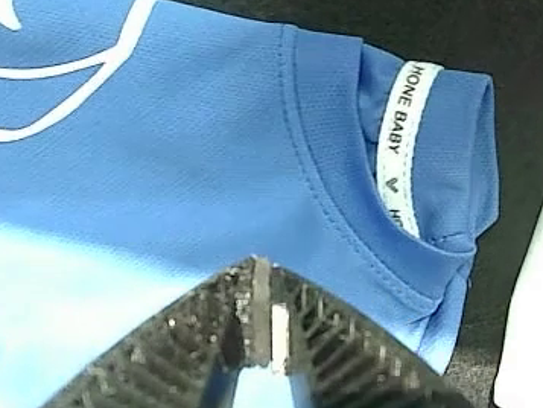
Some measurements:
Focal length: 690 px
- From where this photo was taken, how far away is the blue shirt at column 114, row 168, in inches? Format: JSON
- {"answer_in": 8.5}
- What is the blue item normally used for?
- It is normally worn as clothing.
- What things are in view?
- A blue garment with white lines and a white lettered neck tape, a dark surface, part of a white object at the right edge, and the gripper's dark ribbed fingers are in view.
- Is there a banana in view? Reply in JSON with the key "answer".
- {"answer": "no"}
